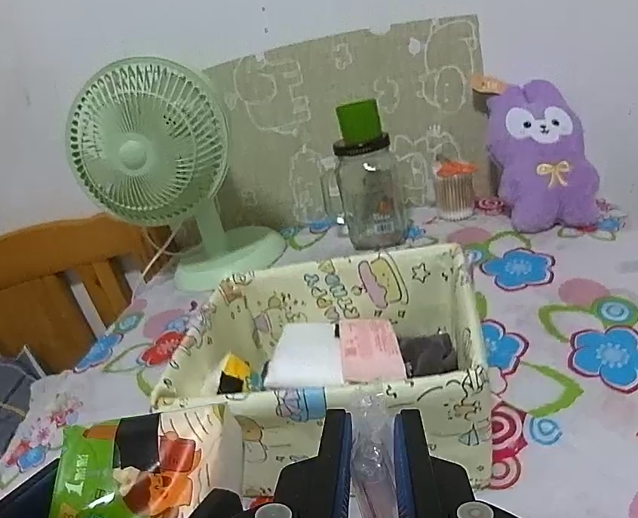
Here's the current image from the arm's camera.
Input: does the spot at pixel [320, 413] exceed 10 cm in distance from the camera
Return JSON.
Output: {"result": true}
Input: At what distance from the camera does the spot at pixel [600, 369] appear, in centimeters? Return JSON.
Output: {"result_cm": 30.5}
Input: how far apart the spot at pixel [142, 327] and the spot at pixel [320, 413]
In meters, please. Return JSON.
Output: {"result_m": 0.410}
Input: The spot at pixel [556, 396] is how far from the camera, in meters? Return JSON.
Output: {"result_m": 0.297}
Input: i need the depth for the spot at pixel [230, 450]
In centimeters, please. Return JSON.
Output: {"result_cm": 14.2}
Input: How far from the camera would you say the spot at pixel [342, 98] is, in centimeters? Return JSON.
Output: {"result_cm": 66.5}
